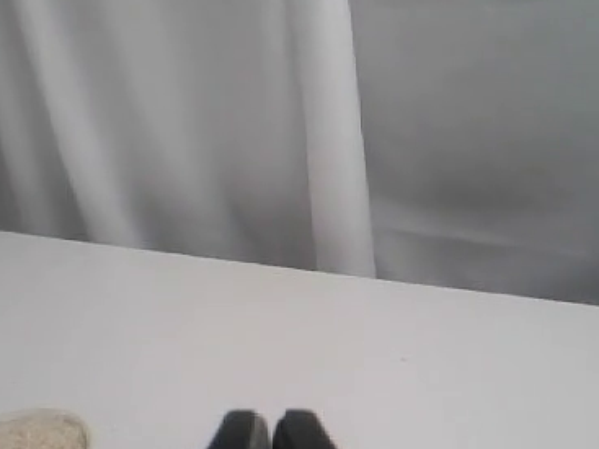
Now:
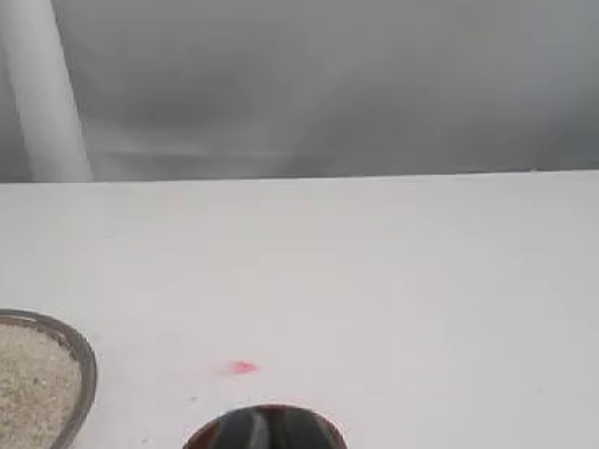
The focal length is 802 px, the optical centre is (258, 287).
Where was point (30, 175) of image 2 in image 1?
[314, 247]
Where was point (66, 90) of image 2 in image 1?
[361, 173]
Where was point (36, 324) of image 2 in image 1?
out of view
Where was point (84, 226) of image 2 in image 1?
[374, 337]
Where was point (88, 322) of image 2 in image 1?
out of view
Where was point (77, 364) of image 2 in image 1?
out of view
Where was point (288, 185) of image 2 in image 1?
out of view
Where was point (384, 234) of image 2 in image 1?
out of view
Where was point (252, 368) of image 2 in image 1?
out of view
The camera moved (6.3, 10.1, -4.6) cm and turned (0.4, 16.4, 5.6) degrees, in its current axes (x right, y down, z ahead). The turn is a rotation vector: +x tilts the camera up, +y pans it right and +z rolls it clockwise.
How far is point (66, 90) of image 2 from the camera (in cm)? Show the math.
Same point in image 1: (361, 173)
Lens distortion: small
Without the rotation = (361, 173) rotated by (-0.4, -16.4, -5.6) degrees = (119, 180)
Parallax in y = 180 − 90 = 90 px
Pixels from centre = 180 − 287 = -107 px
Depth = (focal length × move down − pixels from centre × move ahead) ÷ parallax = (802 × 10.1 − (-107) × (-4.6)) ÷ 90 = (8100.2 − 492.2) ÷ 90 = 7608 ÷ 90 = 84.5 cm
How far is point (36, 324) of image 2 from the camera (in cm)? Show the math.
Same point in image 1: out of view, so can't triangulate
Depth by eye ≈ 50.8 cm
